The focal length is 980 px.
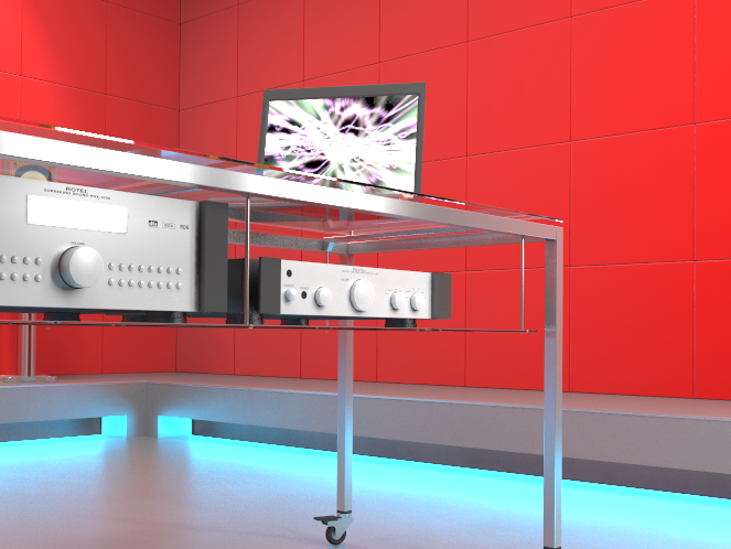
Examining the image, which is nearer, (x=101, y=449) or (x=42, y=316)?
(x=101, y=449)

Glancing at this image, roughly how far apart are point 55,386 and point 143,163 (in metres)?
3.16

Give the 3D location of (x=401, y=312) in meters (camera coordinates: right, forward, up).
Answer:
(0.06, 1.56, -0.06)

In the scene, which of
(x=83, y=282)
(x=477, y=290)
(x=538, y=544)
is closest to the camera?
(x=83, y=282)

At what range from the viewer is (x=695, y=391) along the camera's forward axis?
141 inches

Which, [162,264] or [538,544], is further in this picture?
[538,544]

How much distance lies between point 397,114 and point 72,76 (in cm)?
358

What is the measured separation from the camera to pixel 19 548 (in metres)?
2.06

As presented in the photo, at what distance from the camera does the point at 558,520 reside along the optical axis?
71.8 inches

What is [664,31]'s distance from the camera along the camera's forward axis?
374 centimetres

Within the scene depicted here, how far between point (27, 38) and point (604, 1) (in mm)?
2818

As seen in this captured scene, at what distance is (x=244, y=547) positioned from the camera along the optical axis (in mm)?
2114

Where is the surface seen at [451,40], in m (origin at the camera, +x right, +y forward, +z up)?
(0.38, 4.38, 1.03)

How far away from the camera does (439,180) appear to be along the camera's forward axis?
14.4 ft

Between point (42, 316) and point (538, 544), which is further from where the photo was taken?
point (42, 316)

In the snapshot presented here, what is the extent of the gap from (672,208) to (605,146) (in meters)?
0.38

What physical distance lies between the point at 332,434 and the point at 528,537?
5.64ft

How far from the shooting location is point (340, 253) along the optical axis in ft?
7.13

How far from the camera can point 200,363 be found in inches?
212

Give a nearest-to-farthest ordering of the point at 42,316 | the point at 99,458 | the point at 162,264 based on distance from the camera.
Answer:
the point at 162,264 < the point at 99,458 < the point at 42,316

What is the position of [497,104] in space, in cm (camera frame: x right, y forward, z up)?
(56, 420, 72)

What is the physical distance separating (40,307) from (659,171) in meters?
3.04

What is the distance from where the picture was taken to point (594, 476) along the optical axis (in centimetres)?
316
